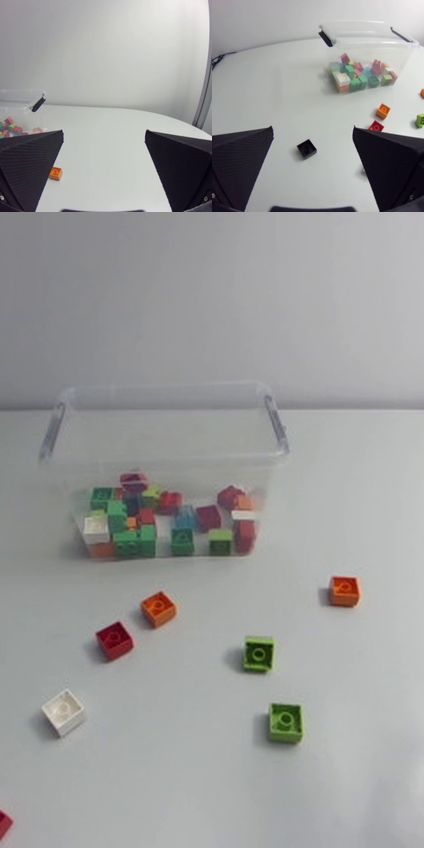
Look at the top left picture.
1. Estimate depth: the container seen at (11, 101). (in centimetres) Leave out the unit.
46.4
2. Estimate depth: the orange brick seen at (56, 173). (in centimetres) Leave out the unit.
31.5
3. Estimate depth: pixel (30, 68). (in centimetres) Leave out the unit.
69.7
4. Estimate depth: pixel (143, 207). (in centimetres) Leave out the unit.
24.7
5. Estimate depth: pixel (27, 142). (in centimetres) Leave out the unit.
5.7
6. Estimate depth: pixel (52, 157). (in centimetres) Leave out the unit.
8.3
